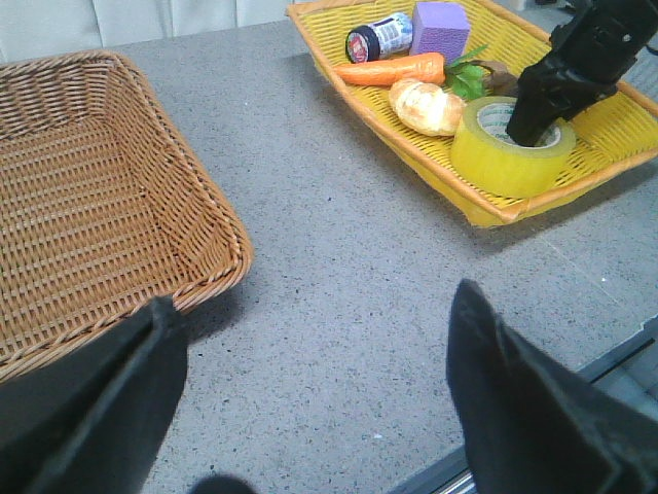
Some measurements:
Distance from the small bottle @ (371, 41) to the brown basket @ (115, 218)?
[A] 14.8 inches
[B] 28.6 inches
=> A
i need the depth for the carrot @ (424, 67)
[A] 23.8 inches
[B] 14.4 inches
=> A
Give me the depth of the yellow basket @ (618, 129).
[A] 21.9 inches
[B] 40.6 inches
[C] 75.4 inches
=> A
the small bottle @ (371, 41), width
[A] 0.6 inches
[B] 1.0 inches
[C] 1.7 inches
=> C
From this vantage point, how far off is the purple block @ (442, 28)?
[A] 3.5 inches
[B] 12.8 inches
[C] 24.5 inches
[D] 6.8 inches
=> C
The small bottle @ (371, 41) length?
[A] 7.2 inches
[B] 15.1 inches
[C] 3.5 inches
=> C
